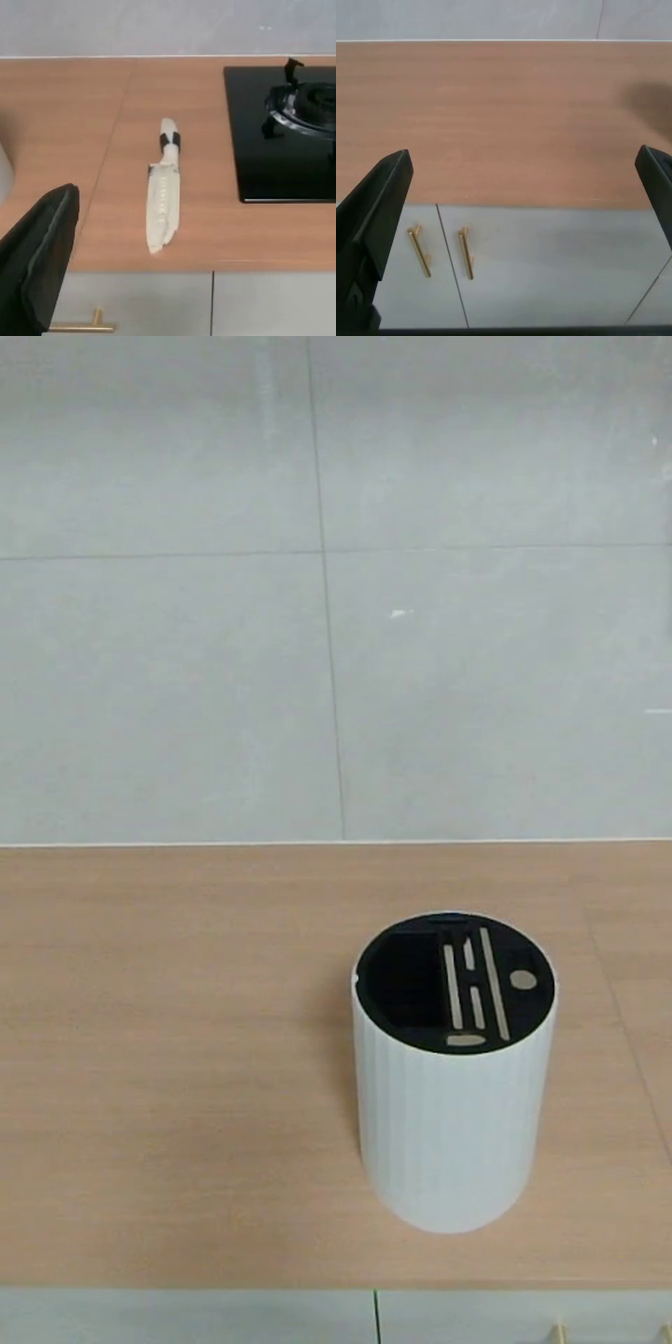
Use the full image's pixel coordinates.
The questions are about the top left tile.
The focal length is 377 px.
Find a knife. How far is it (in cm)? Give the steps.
Position in the image: (163, 201)
Edge pixels: (147, 186), (180, 186)
Size in the image = 180 - 147 = 33 px
Actual size ≈ 3.9 cm
Depth = focal length * actual size / size in the image = 377 * 3.9 / 33 = 44.6 cm
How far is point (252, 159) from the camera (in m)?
0.492
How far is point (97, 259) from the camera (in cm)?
38.6
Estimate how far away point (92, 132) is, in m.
0.548
